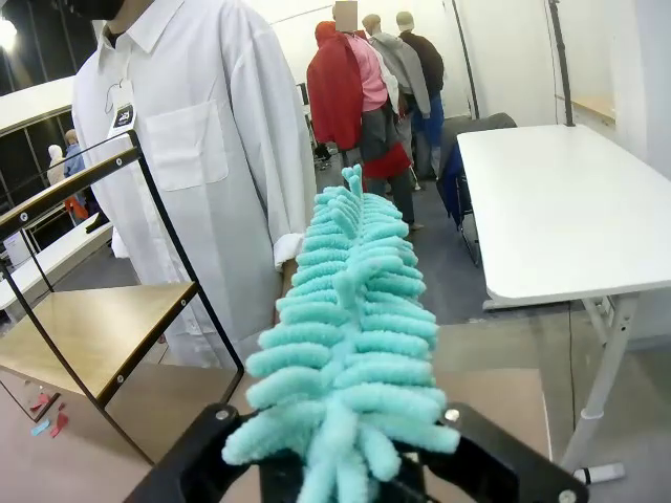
Query: Tell me the distance between the camera and pixel column 107, row 263. Answer in centimeters. Don't use digits.
Result: Three hundred forty-five centimetres.
Query: Please report the distance between the lens and pixel column 444, row 160. Answer in centimeters. Don't use digits.
Result: Two hundred twenty centimetres.
Query: Which is at less depth: pixel column 602, row 241 or pixel column 388, row 144?
Result: Pixel column 602, row 241.
Query: which one is more distant pixel column 152, row 37 or pixel column 467, row 239
Result: Pixel column 467, row 239.
Query: Guess how far pixel column 440, row 270 is from the lens. Answer in centimeters. Don't use digits.
Result: Two hundred eight centimetres.
Query: What is the Euclidean distance between pixel column 602, row 241 and pixel column 467, row 239 in centimeters? Don't use digits.
Result: One hundred seventy-nine centimetres.
Query: Not the pixel distance, the real one: how far is pixel column 440, row 270 from pixel column 388, row 144 in centimeters? Don't use digits.
Result: Eighty-four centimetres.
